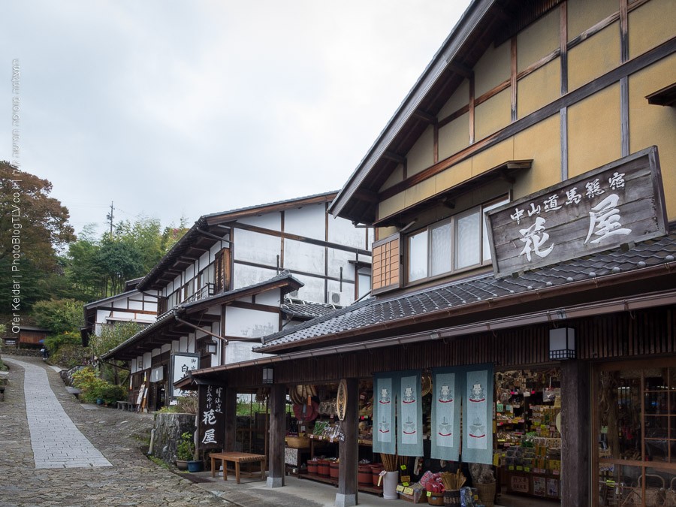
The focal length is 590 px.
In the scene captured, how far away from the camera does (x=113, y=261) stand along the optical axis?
57250 millimetres

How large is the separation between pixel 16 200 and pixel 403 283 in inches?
1842

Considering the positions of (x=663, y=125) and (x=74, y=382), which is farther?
(x=74, y=382)

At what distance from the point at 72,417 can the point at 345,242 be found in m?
14.7

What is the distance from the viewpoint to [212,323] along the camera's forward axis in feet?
74.4

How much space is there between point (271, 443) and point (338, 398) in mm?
3136

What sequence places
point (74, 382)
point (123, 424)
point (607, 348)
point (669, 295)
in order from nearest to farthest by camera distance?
point (669, 295) < point (607, 348) < point (123, 424) < point (74, 382)

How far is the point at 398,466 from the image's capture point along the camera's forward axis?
13203 mm

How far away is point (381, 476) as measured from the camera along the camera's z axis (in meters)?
13.0

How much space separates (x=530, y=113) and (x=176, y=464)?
1386cm

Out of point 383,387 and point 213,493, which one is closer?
point 383,387

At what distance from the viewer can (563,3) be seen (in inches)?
406

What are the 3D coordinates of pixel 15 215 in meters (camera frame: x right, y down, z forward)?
(-27.59, -3.21, 50.25)

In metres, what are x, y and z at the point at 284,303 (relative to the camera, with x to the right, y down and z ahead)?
(-2.17, 2.00, 23.69)

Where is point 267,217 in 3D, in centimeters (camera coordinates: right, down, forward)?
(-302, -153, 2498)

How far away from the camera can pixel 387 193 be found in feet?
48.2

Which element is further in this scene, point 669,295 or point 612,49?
point 612,49

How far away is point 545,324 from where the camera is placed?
784cm

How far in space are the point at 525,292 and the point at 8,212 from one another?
174 feet

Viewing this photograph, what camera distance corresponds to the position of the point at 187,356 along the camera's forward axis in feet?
69.4

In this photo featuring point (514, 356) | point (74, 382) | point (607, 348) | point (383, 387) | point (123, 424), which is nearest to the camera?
point (607, 348)

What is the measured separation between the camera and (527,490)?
39.7 ft

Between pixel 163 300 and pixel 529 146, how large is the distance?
28.3 m
